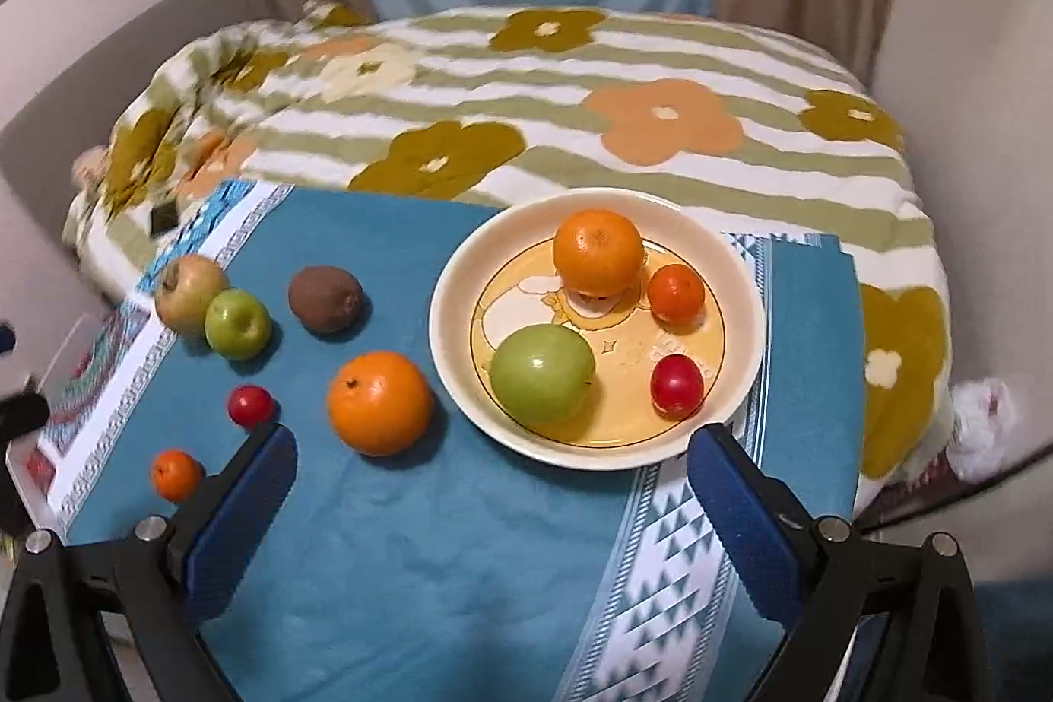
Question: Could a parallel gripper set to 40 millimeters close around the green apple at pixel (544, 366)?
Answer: nope

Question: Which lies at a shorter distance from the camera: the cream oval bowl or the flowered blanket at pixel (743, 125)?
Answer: the cream oval bowl

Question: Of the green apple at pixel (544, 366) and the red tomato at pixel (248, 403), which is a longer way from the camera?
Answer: the red tomato

